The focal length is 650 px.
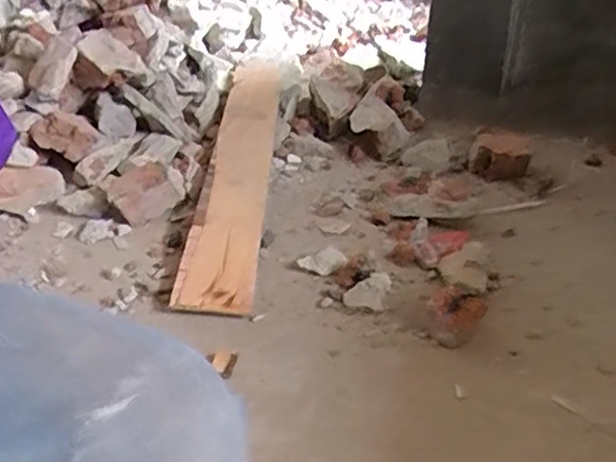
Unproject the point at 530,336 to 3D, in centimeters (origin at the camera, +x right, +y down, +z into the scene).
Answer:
(28.0, 13.3, 81.7)

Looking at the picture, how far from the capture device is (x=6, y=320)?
11.61 inches

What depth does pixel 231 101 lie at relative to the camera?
1.27 metres

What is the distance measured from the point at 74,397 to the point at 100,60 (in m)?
0.94

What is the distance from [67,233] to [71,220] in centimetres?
2.4

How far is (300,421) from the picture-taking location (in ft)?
2.20

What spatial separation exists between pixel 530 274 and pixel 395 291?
0.21 m

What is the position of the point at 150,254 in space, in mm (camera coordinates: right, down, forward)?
(-224, 34, 925)

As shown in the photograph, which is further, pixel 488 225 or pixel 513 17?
pixel 513 17

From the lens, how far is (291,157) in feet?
3.86

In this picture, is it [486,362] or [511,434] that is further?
[486,362]

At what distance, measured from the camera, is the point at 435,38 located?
1208mm

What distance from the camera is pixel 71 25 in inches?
48.45

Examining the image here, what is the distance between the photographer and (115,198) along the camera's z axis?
94.3 cm

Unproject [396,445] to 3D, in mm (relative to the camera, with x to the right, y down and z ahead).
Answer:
(88, 214, 648)

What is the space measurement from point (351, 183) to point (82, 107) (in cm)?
51.5

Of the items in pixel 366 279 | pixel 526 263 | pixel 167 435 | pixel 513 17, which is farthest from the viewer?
pixel 513 17

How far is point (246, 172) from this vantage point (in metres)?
1.07

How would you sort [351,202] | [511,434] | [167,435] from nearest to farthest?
1. [167,435]
2. [511,434]
3. [351,202]

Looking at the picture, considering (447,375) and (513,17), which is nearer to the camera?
(447,375)

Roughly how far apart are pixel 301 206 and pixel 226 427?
0.78m

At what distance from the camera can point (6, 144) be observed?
415 mm

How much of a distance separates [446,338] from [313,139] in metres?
0.56
